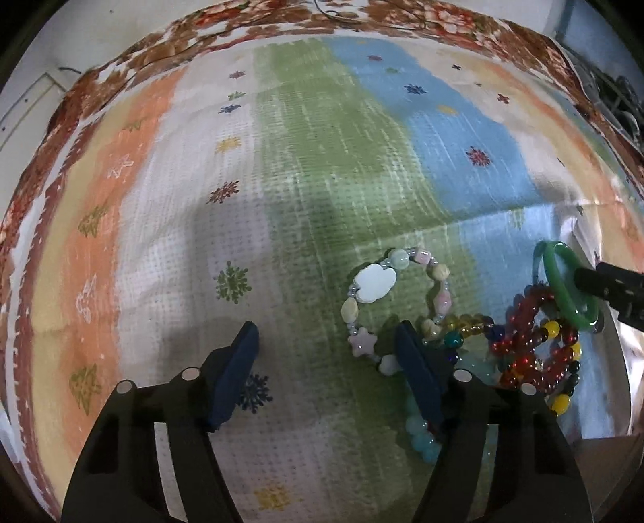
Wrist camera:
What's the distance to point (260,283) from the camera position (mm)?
Around 122 millimetres
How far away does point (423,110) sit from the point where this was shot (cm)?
Around 18.2 centimetres
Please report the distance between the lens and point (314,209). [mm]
Around 138 millimetres
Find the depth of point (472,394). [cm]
Around 6.1 centimetres
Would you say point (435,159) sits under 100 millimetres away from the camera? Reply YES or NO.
NO
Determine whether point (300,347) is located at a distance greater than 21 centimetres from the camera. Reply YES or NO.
NO
